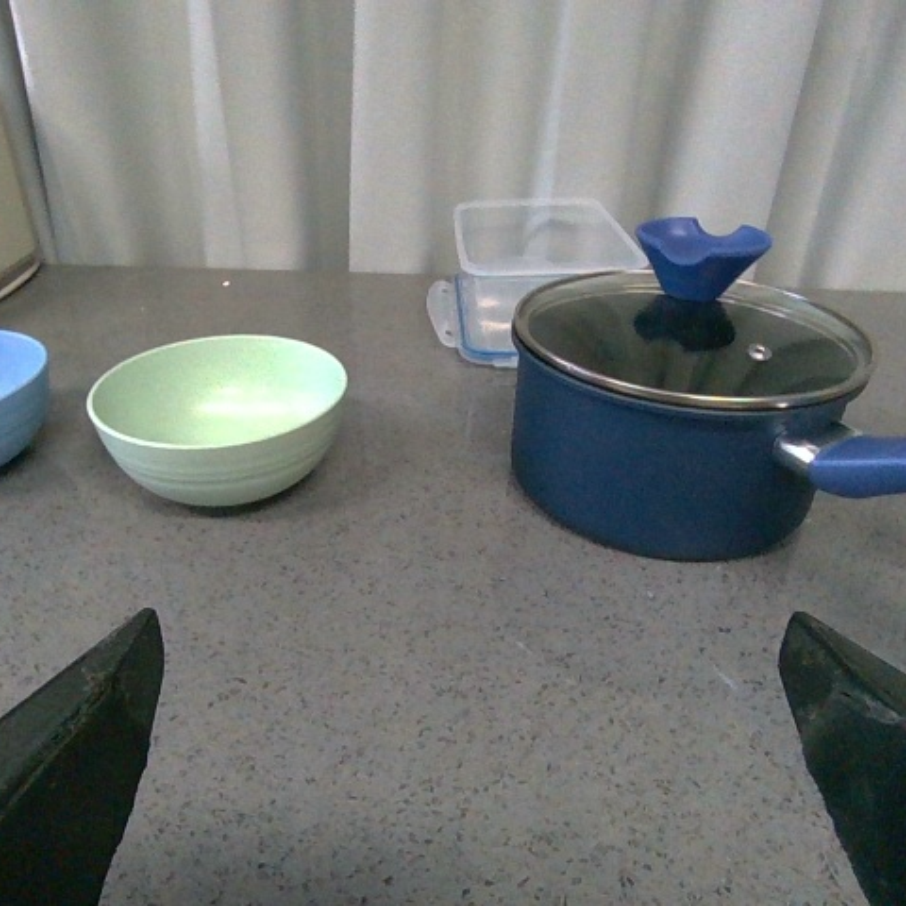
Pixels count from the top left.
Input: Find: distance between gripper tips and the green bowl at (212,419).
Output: Roughly 0.365 meters
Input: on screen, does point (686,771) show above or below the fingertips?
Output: Below
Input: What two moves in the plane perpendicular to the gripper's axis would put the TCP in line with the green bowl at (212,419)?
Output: Left 0.117 meters and down 0.131 meters
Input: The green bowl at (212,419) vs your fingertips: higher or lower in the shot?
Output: Higher
